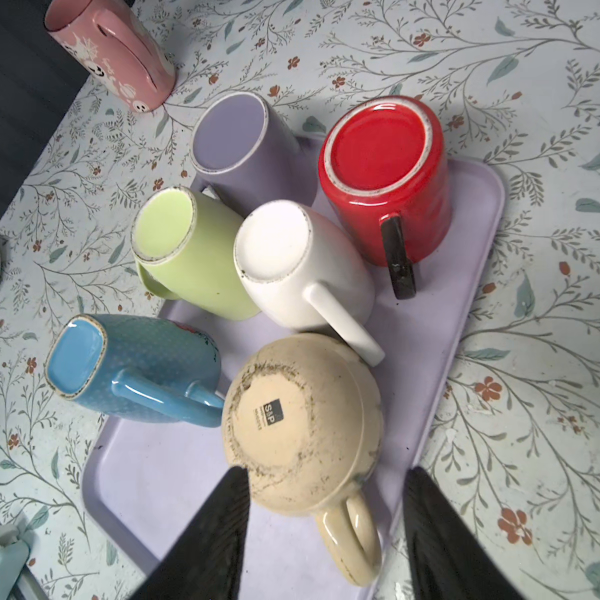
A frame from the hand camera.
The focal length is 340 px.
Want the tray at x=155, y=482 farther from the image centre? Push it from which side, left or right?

right

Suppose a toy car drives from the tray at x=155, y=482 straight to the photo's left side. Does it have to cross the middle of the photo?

no

